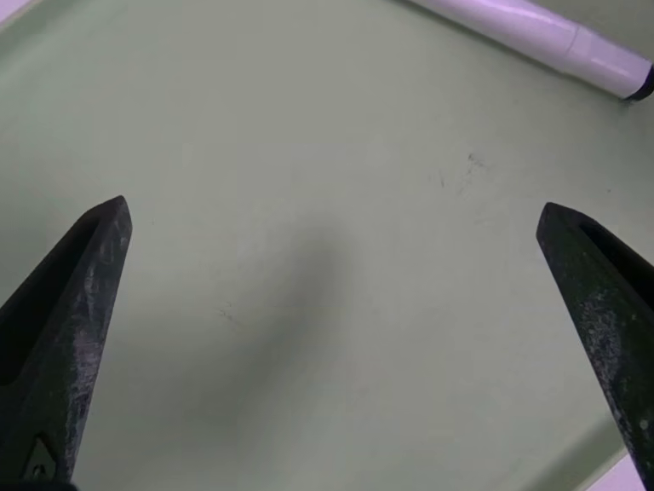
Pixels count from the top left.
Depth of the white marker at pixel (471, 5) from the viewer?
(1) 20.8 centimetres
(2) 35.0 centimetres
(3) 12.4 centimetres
1
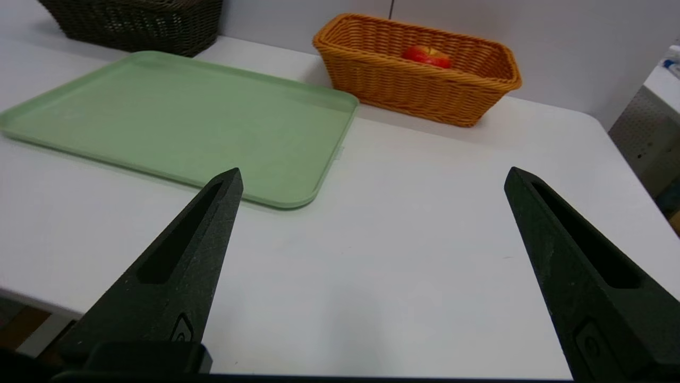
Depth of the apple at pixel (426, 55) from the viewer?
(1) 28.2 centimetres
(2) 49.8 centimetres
2
